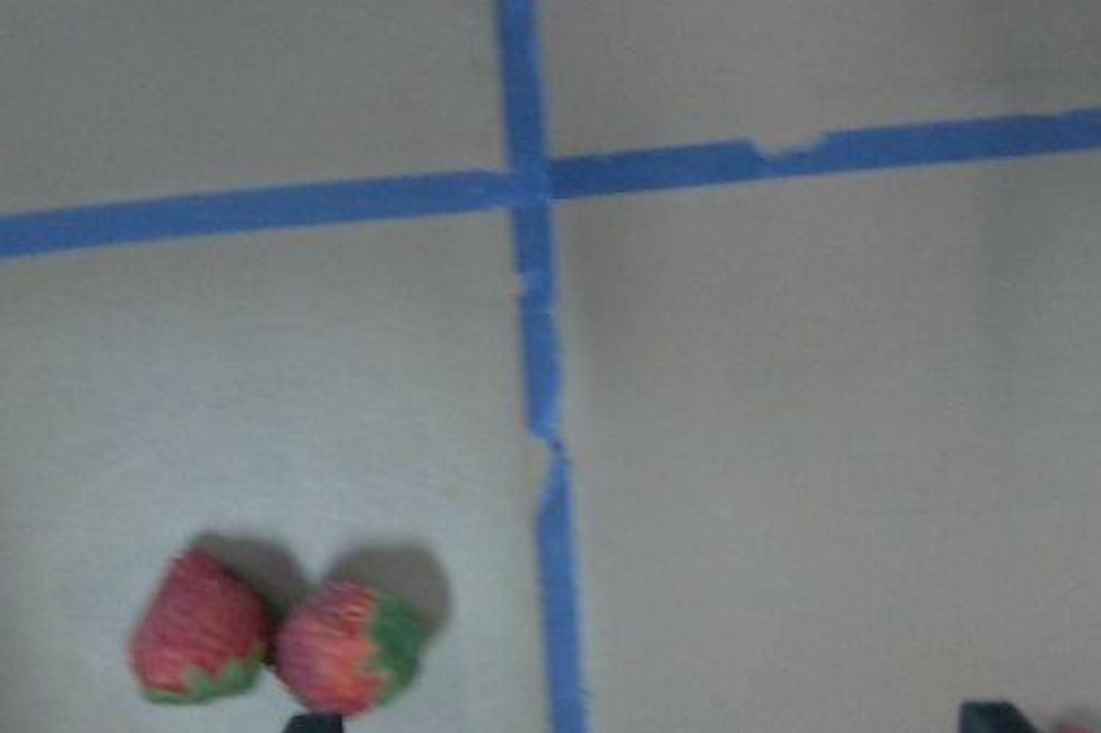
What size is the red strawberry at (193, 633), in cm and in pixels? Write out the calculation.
Physical size ~ 2.9 cm
Endpoints: (147, 610), (259, 666)
Size in pixels = sqrt((259 - 147)**2 + (666 - 610)**2) = 125 px
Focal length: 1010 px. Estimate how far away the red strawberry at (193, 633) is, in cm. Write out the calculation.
Depth = focal length * physical size / size in pixels = 1010 * 2.9 / 125 = 23.4 cm
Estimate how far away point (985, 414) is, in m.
0.249
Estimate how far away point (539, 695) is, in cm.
26.0
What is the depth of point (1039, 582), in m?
0.257
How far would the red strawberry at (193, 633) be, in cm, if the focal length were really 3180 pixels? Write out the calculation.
Depth = focal length * physical size / size in pixels = 3180 * 2.9 / 125 = 73.8 cm
